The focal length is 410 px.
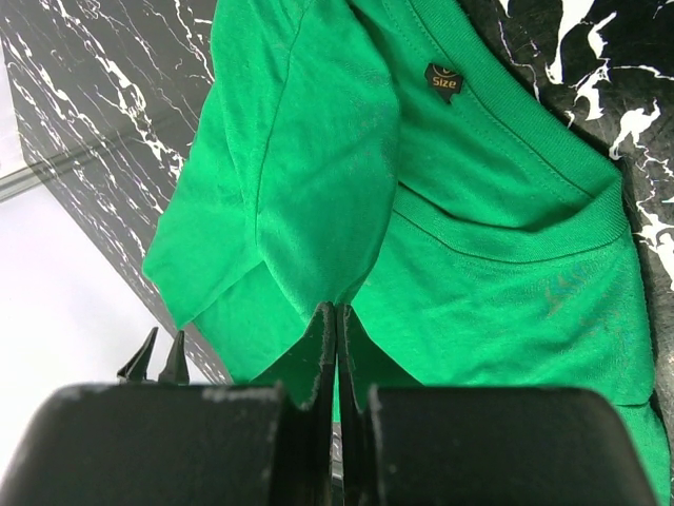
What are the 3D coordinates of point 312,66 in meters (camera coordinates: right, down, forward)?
(-0.014, -0.094, 0.202)

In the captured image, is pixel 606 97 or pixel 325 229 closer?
pixel 606 97

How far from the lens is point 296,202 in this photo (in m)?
0.213

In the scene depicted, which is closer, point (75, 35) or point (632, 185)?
point (632, 185)

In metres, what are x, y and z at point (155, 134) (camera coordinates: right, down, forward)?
(-0.174, -0.115, 0.383)

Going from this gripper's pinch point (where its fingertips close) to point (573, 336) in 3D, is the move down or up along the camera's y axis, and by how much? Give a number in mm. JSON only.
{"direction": "down", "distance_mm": 22}

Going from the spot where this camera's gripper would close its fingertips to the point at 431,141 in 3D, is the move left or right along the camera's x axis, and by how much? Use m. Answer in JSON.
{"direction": "right", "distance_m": 0.046}

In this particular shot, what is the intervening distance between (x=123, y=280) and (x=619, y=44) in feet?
2.903

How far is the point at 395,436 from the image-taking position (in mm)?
32

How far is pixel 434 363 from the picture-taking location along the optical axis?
1.012 ft

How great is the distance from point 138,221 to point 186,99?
0.941 ft

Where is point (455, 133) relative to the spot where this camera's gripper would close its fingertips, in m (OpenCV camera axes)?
(0.055, -0.077, 0.042)

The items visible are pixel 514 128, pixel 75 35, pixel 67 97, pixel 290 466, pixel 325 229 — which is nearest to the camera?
pixel 290 466

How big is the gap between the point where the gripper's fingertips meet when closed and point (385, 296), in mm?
152

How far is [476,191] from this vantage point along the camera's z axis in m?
0.202

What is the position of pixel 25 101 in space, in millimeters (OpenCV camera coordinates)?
(-435, -215, 562)

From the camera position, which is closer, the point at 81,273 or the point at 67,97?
the point at 67,97

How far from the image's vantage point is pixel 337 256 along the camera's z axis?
19.5cm

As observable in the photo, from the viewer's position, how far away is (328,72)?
0.657ft

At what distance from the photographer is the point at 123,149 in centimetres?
44.8

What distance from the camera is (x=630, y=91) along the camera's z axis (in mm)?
145

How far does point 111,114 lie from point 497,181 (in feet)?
1.302

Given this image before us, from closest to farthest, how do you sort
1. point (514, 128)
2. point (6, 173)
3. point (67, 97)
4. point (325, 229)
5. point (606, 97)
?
1. point (606, 97)
2. point (514, 128)
3. point (325, 229)
4. point (67, 97)
5. point (6, 173)

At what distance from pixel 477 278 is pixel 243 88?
0.171 m

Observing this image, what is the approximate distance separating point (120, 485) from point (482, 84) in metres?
0.185

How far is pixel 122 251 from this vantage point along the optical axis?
68.9 centimetres

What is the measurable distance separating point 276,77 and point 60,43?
0.318 meters
